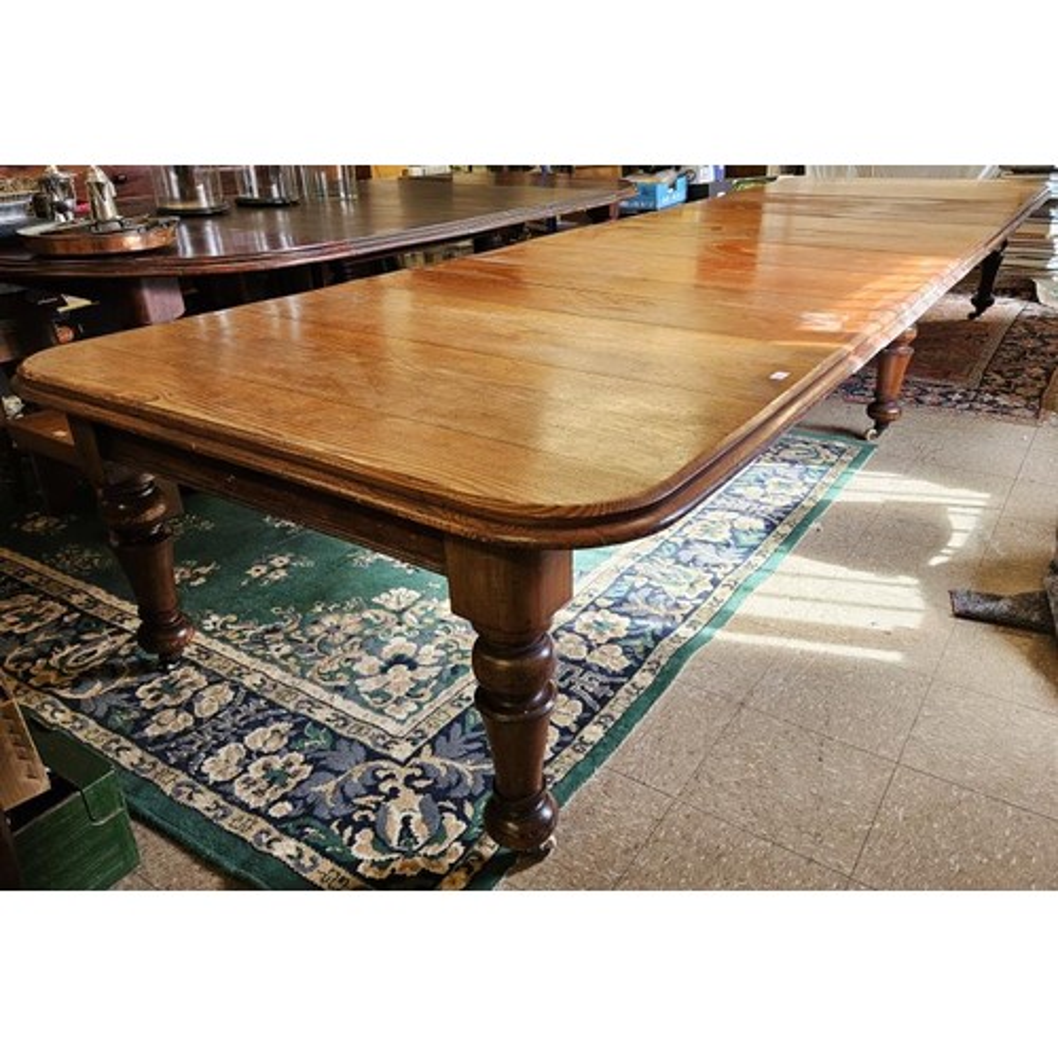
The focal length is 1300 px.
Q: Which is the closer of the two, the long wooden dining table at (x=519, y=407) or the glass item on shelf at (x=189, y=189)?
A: the long wooden dining table
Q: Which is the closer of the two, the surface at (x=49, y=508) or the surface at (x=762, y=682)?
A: the surface at (x=762, y=682)
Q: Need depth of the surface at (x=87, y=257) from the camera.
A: around 12.8 ft
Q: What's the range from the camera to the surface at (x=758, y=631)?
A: around 12.4 ft
